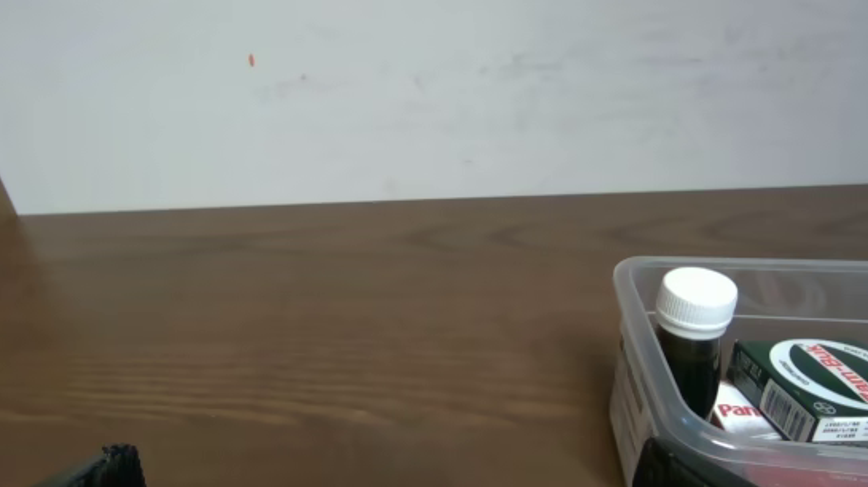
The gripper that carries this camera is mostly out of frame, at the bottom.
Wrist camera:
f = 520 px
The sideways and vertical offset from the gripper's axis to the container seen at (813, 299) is 23.3 cm right and 5.6 cm down.
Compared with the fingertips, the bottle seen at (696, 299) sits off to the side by 13.6 cm right.
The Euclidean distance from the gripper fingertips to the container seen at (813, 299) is 29.5 cm.
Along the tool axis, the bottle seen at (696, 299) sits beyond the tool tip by 12.3 cm.
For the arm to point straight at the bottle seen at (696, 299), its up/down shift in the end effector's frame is 3.0 cm down.
